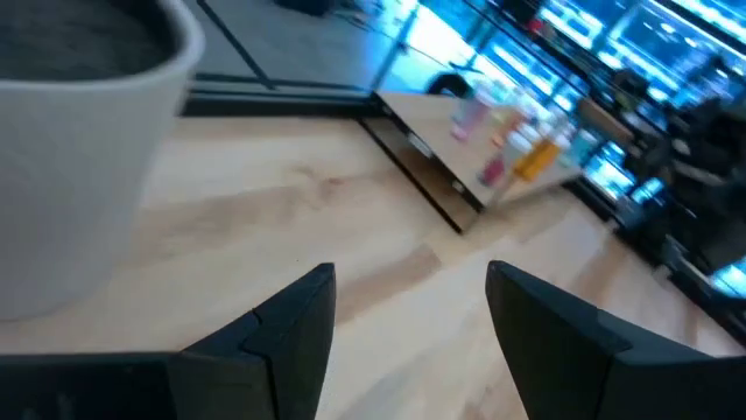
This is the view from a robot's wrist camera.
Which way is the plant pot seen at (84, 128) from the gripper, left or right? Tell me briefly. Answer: Left for the plant pot.
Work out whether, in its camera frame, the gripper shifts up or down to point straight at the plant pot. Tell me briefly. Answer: That's a move up.
